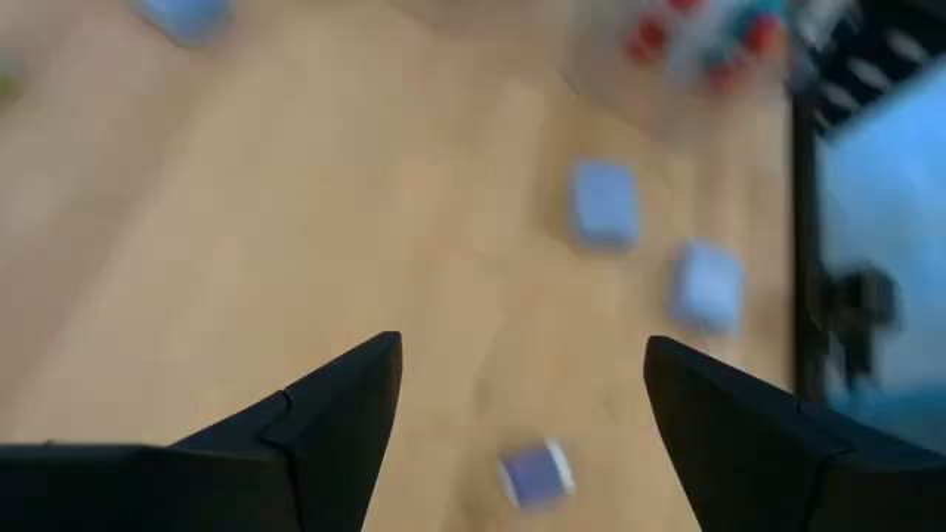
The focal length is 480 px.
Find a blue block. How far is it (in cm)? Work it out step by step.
Pixel: (606, 223)
Opposite edges: (605, 163), (605, 244)
Apparent size = 244 - 163 = 81 px
Physical size: about 6.1 cm
Distance from the camera = focal length * physical size / apparent size = 480 * 6.1 / 81 = 36.1 cm
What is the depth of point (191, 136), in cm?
32.0
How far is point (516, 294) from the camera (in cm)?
33.5
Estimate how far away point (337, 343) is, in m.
0.297
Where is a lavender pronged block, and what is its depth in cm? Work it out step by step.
Pixel: (534, 467)
Opposite edges: (507, 487), (566, 464)
Apparent size = sqrt((566 - 507)^2 + (487 - 464)^2) = 63 px
Physical size: about 3.6 cm
Distance from the camera = focal length * physical size / apparent size = 480 * 3.6 / 63 = 27.4 cm
